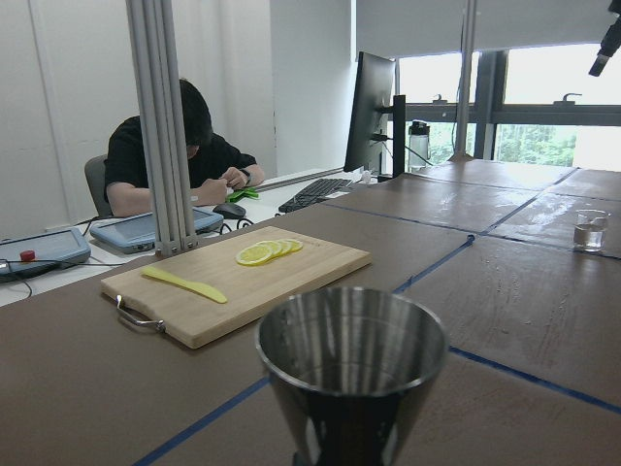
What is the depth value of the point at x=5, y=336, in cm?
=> I'd say 53.4 cm.
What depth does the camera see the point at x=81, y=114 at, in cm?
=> Looks like 245.3 cm.
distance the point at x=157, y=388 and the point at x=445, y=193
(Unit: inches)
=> It's about 35.6 in.
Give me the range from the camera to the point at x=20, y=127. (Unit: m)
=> The depth is 2.245 m.
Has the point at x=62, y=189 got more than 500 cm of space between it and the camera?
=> Nope
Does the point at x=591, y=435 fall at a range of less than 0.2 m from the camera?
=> Nope
